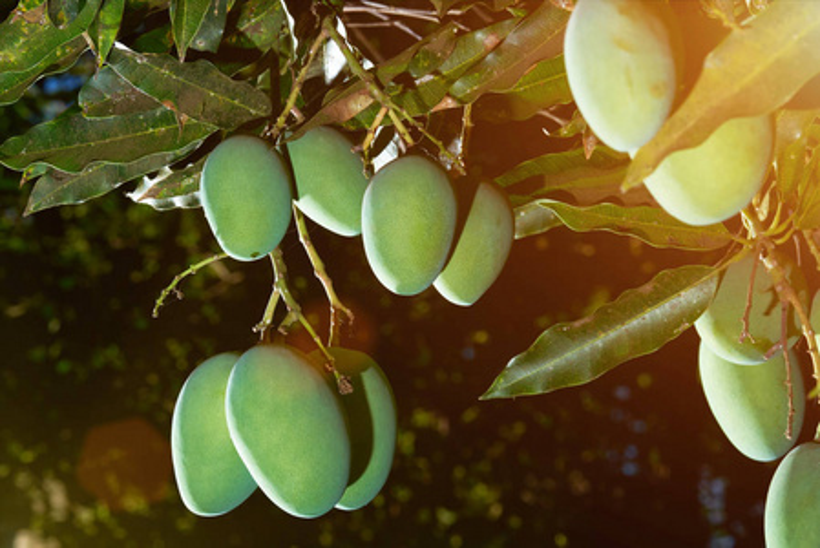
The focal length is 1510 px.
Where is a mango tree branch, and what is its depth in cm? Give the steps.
Location: (324, 280)
Endpoints: (294, 203), (338, 340)
Apparent size = sqrt((338 - 294)^2 + (340 - 203)^2) = 144 px
True size: about 9.8 cm
Depth = focal length * true size / apparent size = 1510 * 9.8 / 144 = 102.8 cm
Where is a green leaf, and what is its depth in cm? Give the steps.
Location: (609, 335)
Endpoints: (483, 399), (716, 280)
Apparent size = sqrt((716 - 483)^2 + (399 - 280)^2) = 262 px
True size: about 17.5 cm
Depth = focal length * true size / apparent size = 1510 * 17.5 / 262 = 100.9 cm
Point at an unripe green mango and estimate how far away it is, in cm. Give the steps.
Location: (289, 430)
Endpoints: (256, 347), (322, 514)
Apparent size = sqrt((322 - 256)^2 + (514 - 347)^2) = 180 px
True size: about 11.0 cm
Depth = focal length * true size / apparent size = 1510 * 11.0 / 180 = 92.3 cm
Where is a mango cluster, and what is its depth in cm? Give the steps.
Location: (362, 207)
Endpoints: (205, 174), (508, 247)
Apparent size = sqrt((508 - 205)^2 + (247 - 174)^2) = 312 px
True size: about 19.7 cm
Depth = focal length * true size / apparent size = 1510 * 19.7 / 312 = 95.3 cm
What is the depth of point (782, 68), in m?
0.743
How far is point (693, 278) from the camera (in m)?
1.003
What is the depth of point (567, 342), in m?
1.011
